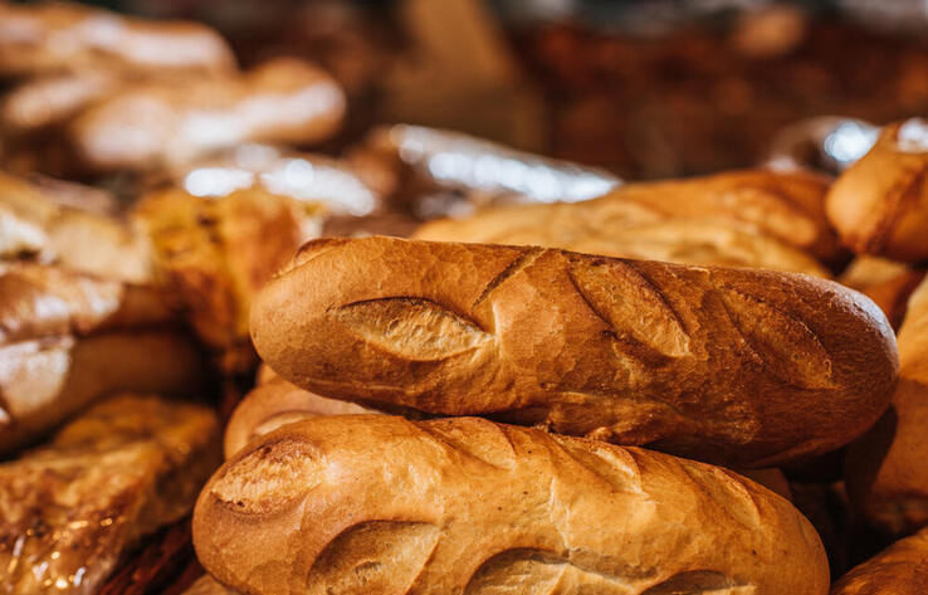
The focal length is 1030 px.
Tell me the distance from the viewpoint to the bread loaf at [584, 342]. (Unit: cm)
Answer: Maybe 44.0 cm.
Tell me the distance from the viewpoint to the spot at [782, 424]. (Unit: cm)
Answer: Maybe 45.9 cm.
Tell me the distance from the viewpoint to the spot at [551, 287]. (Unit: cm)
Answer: Maybe 44.6 cm.
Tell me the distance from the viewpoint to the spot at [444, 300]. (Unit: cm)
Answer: Maybe 44.7 cm.
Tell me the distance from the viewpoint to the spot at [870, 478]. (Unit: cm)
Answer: Maybe 50.0 cm.
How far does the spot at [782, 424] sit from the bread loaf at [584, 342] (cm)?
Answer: I get 10.0 cm.
